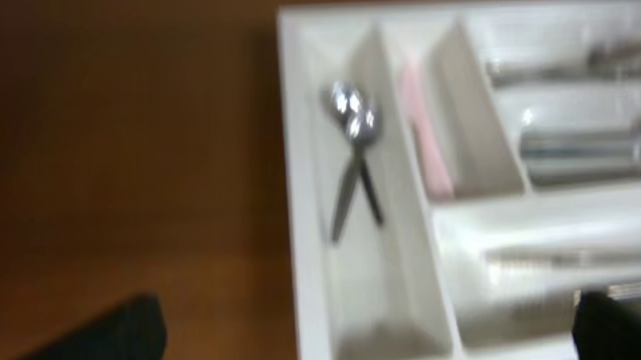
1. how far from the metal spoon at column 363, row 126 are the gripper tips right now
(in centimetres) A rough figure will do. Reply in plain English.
The metal spoon at column 363, row 126 lies roughly 29 cm from the fingertips.
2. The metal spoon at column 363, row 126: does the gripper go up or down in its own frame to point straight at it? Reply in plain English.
For pointing at the metal spoon at column 363, row 126, the required vertical shift in the end effector's frame is down.
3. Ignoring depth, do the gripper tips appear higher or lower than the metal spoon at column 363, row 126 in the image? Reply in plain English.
The gripper tips are lower in the image.
